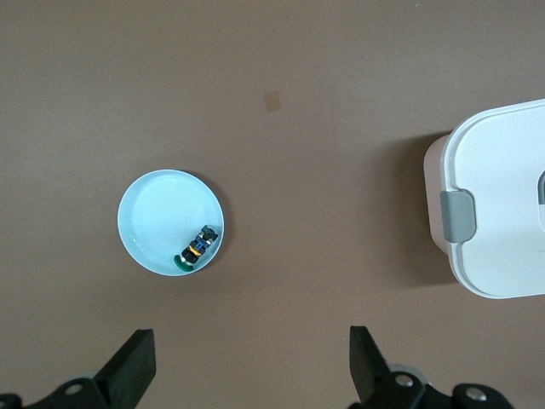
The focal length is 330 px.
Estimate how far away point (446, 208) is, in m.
0.406
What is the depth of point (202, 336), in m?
0.609
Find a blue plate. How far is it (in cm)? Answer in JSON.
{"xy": [157, 214], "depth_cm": 57.7}
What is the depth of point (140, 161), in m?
0.566
